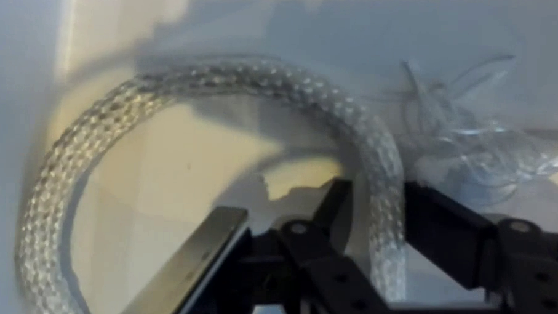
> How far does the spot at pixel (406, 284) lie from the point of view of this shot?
approximately 17.0cm
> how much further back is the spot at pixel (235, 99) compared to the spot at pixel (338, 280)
approximately 6.8cm
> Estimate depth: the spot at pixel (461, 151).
approximately 15.5cm
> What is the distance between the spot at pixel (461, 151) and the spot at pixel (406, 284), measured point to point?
approximately 5.5cm
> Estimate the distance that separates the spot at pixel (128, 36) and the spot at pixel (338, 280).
approximately 11.9cm
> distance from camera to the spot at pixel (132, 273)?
approximately 18.2cm
